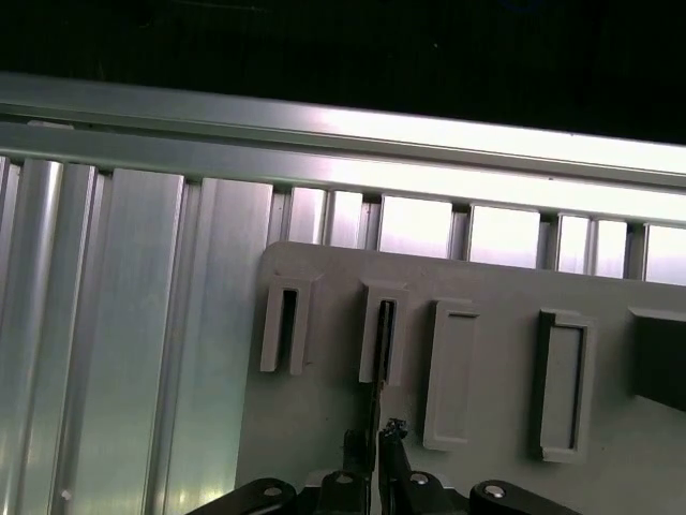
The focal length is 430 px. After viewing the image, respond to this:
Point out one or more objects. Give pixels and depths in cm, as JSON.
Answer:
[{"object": "flat grey fixture plate", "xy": [312, 430], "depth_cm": 17.8}, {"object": "ribbed aluminium table", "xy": [130, 355], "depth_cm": 18.3}]

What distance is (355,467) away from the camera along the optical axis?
12.7 cm

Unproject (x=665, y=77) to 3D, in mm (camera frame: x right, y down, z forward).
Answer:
(777, -446, 1010)

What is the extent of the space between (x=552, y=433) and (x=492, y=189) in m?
0.104

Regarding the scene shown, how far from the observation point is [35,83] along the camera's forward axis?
18.3 cm

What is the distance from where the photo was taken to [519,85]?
0.999 metres

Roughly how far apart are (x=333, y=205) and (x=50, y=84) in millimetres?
135

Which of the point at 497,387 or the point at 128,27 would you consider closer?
the point at 497,387

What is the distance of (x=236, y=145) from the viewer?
7.35 inches

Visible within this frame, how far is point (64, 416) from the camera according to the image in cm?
18.3

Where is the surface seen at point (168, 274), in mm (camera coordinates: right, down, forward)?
(-75, 5, 184)

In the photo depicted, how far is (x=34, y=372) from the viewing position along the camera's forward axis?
0.183m

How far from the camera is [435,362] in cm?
16.9

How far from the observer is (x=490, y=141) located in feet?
0.613

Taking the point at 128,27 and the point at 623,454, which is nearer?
the point at 623,454

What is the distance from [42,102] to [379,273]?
0.540ft

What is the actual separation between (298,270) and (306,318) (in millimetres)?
30

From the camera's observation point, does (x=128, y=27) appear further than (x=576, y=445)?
Yes
